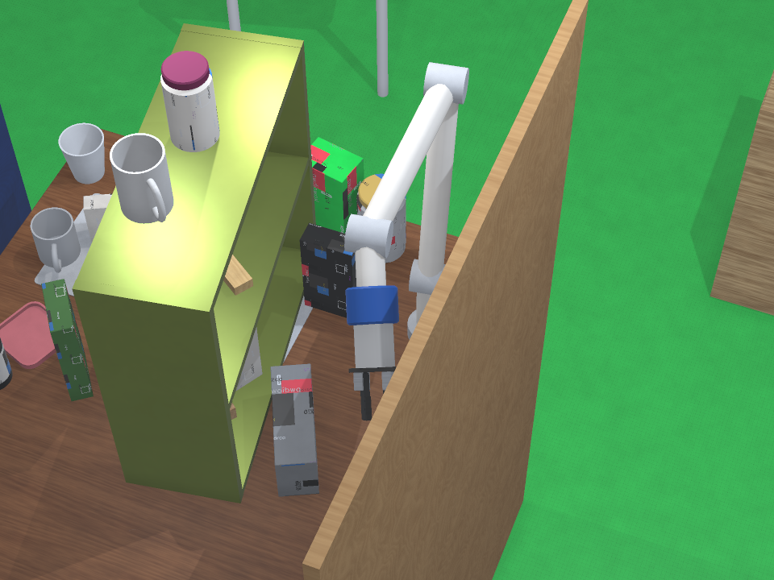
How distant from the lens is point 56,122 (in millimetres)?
3994

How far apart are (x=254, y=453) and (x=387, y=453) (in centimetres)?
65.3

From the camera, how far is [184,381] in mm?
2111

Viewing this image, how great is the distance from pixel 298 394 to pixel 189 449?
0.204 m

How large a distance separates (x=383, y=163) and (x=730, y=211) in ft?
2.871

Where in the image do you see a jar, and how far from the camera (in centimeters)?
(189, 101), 204.7 centimeters

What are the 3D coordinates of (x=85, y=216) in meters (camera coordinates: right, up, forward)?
(-0.515, 0.126, 2.619)

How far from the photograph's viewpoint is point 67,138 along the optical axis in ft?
8.957

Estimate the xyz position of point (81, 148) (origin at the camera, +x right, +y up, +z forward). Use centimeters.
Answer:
(-55.0, 25.5, 276.5)

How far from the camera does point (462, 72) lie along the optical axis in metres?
2.192

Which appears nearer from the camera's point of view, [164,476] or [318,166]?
[164,476]

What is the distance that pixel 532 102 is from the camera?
6.718ft

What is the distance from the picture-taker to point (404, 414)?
181.4 cm

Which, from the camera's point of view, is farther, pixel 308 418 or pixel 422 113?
pixel 308 418

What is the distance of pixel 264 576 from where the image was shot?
228.5 centimetres

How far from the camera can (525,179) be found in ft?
6.957

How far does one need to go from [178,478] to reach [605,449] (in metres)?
1.319

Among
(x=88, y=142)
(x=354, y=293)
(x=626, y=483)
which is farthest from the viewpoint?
(x=626, y=483)
